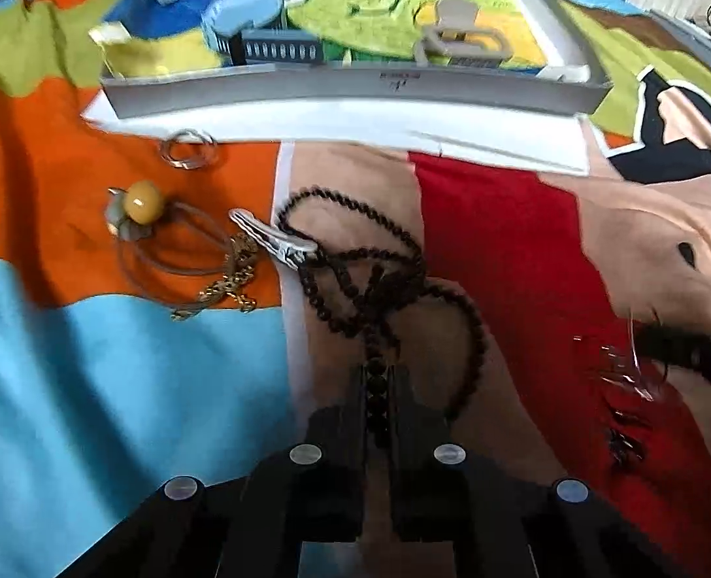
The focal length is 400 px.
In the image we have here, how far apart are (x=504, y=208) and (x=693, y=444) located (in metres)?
0.178

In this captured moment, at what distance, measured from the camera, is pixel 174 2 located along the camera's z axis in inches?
10.03

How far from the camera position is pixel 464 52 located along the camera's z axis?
0.212 m

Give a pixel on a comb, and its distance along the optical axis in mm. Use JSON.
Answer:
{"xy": [281, 46], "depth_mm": 177}

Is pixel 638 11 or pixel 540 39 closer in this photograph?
pixel 540 39

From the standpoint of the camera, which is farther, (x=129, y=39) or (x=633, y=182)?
(x=633, y=182)

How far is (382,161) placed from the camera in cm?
23.1

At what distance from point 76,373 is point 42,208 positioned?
10.7 centimetres

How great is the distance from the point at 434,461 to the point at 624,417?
5.16 inches

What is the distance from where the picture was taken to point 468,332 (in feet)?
0.501

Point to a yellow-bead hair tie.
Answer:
(144, 206)

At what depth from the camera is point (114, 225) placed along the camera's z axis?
0.146 meters

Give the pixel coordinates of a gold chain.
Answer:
[232, 276]

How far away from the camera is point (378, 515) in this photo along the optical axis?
4.47 inches

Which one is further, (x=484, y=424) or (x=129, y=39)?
(x=129, y=39)

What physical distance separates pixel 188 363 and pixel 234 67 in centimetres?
16.1

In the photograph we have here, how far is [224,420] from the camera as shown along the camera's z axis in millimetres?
126

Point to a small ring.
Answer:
(186, 148)

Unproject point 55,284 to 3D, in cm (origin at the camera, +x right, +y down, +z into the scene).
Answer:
(-12.7, -0.1, 13.5)

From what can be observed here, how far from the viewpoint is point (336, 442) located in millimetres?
82

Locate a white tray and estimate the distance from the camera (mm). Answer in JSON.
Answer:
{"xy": [356, 89], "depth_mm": 219}

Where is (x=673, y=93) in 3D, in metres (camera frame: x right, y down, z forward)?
(0.370, -0.225, 0.316)

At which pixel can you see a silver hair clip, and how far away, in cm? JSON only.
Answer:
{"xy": [271, 237], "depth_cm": 19.7}
